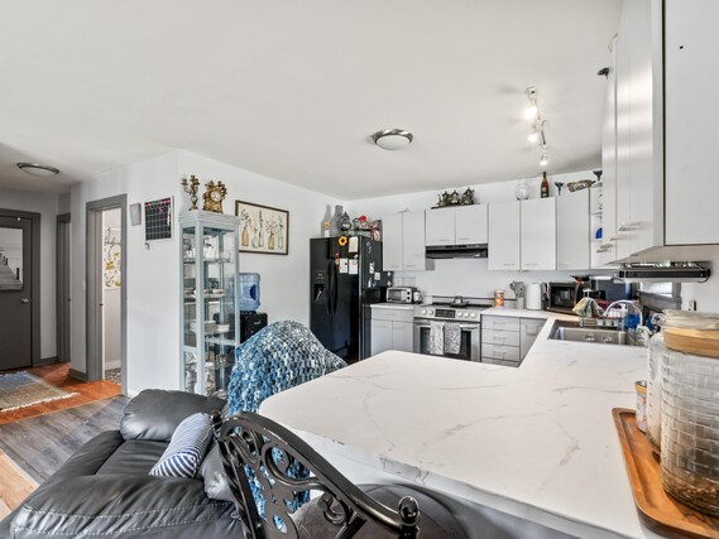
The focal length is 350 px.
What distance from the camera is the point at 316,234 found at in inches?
188

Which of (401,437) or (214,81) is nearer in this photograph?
(401,437)

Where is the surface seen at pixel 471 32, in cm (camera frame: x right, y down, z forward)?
(52, -109, 159)

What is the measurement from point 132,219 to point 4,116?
123 cm

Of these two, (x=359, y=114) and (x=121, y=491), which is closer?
(x=121, y=491)

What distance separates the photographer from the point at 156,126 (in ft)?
8.84

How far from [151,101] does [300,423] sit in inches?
91.8

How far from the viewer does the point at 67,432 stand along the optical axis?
9.44 ft

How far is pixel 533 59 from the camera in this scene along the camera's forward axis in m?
1.78

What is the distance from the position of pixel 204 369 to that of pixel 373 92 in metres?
2.59

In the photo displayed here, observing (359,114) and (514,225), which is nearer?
(359,114)

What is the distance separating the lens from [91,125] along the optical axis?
2.68 meters

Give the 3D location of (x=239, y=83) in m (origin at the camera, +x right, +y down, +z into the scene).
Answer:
(-0.70, -1.08, 2.09)

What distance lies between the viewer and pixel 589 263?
10.8 ft

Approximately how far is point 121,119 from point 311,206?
238 cm

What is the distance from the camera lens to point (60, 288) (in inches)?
194

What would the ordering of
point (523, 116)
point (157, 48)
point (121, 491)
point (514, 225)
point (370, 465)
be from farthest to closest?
point (514, 225)
point (523, 116)
point (157, 48)
point (121, 491)
point (370, 465)

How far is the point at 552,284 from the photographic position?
3.77 meters

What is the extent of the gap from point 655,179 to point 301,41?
1647 millimetres

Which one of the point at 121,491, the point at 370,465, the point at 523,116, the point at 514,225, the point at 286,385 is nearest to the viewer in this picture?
the point at 370,465

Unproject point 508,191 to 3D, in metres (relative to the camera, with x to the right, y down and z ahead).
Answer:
(1.78, -0.93, 4.11)

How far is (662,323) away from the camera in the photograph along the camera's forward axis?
719mm

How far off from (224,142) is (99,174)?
1.98 m
